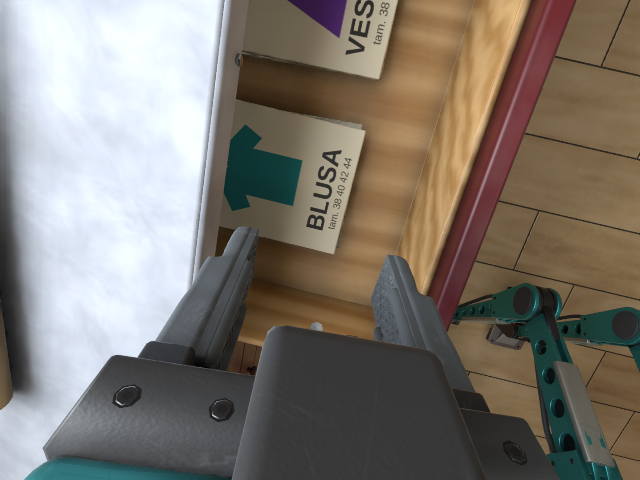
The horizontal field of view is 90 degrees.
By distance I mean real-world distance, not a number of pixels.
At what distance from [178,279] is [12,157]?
5.19 inches

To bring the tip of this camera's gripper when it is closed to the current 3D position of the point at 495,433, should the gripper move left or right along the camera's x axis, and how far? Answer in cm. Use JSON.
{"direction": "right", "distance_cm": 3.9}

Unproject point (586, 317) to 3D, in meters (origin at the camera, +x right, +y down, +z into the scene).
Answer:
(0.598, 0.174, 0.715)

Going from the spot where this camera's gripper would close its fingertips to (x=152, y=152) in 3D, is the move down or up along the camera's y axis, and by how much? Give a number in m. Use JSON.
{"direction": "up", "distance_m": 0.068}

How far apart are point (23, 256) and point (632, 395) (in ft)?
5.47

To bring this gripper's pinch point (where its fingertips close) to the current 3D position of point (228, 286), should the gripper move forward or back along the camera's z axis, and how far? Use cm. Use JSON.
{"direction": "back", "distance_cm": 4.9}

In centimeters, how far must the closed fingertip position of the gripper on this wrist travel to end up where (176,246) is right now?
11.4

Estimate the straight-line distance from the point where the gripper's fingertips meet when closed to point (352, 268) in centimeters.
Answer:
26.4

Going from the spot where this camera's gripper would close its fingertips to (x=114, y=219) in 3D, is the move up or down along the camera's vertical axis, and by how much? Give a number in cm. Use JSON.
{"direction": "up", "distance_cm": 2.6}

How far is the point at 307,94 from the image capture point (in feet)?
1.19

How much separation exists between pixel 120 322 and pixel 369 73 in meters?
0.33

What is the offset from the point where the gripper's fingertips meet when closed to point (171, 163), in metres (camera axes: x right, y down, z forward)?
(-0.093, -0.061, 0.044)

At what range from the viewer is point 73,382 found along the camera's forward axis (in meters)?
0.26

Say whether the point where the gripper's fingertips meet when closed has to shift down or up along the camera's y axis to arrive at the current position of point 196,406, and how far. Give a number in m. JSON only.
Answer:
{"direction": "down", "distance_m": 0.019}

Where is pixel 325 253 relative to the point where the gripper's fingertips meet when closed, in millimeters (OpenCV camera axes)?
(8, 5, 257)

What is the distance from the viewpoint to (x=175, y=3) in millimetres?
177

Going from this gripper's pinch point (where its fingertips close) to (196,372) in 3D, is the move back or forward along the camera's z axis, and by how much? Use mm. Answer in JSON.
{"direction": "back", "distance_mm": 90}

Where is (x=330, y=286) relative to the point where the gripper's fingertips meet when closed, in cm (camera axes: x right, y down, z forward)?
(1.5, 5.0, 26.9)

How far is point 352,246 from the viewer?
0.41 meters

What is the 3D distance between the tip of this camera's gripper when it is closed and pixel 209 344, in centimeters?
7.8
